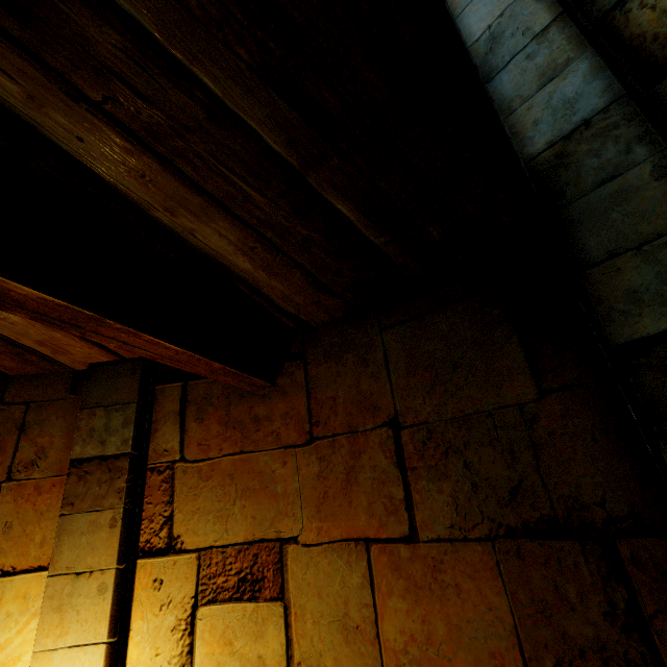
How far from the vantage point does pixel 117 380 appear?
2.73 meters

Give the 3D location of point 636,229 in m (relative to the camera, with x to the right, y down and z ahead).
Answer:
(1.30, -0.44, 1.43)

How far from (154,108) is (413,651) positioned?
2612 millimetres

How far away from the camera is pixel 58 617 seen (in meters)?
2.11

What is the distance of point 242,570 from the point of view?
7.16ft

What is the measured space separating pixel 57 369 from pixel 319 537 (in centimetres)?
258

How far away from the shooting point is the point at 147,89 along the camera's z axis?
101 centimetres

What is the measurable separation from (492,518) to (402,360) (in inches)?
38.5

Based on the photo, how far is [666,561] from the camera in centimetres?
126

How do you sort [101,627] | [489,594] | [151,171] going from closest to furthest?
[151,171]
[489,594]
[101,627]

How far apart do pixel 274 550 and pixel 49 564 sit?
5.00 ft

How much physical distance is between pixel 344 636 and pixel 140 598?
140 cm

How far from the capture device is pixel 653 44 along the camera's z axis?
1594 millimetres

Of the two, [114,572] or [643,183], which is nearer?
[643,183]

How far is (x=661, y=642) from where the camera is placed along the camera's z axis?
1229mm

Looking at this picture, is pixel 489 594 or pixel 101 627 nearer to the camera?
pixel 489 594

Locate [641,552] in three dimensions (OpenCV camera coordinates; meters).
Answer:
(1.21, 0.86, 1.31)

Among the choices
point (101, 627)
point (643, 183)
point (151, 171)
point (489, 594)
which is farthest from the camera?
point (101, 627)

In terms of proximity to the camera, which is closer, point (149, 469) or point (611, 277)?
point (611, 277)

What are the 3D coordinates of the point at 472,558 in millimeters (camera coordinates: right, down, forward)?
(700, 1130, 1678)

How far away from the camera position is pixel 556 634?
142 centimetres

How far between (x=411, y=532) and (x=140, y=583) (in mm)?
1884

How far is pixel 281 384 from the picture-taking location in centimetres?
259
